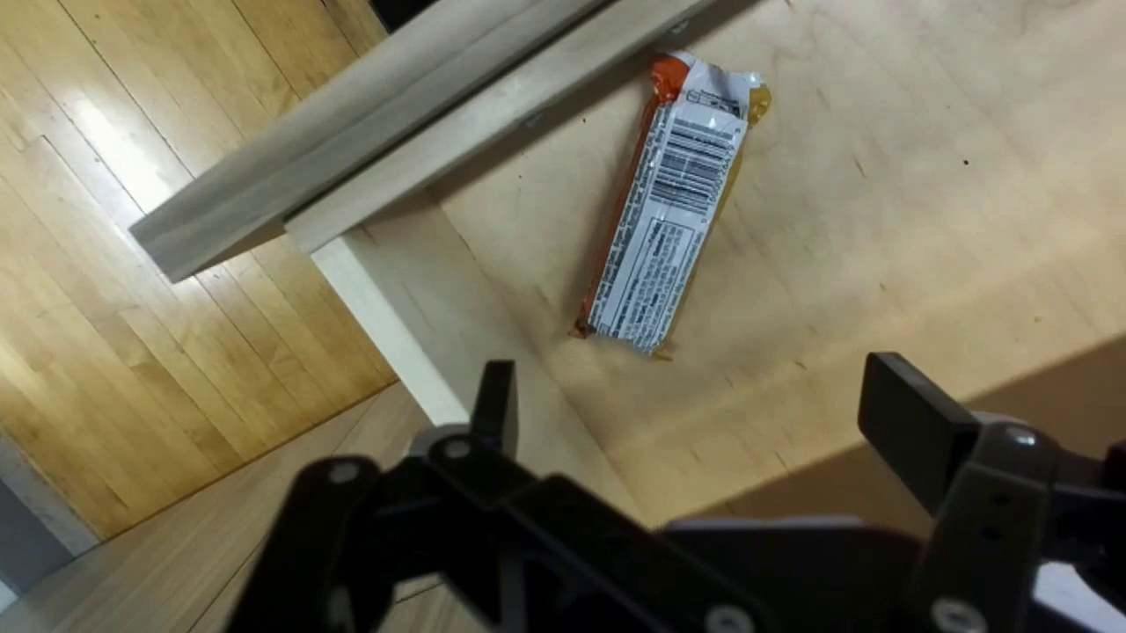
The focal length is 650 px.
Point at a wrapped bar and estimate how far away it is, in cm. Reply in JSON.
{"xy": [669, 202], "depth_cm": 25.2}
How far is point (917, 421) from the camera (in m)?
0.136
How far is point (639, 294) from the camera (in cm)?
26.7
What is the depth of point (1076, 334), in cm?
27.3
